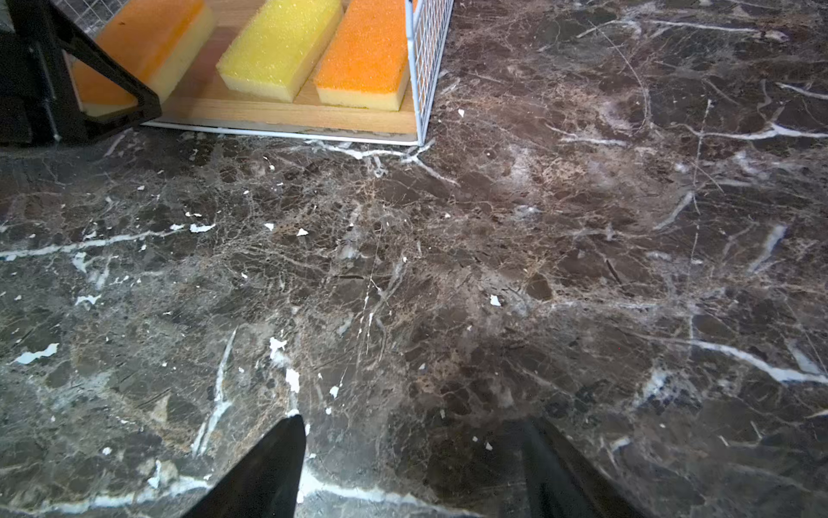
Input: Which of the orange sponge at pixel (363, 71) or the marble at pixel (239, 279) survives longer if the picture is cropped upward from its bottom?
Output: the orange sponge
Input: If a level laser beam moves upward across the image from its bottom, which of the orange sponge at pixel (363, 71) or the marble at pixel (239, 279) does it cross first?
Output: the marble
